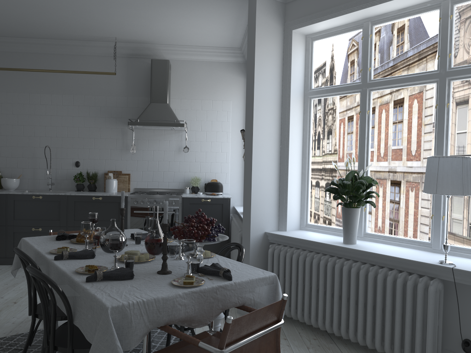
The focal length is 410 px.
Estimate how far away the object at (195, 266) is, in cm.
245.6
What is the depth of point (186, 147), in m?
6.436
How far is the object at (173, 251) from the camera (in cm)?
285.3
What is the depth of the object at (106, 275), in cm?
227.3
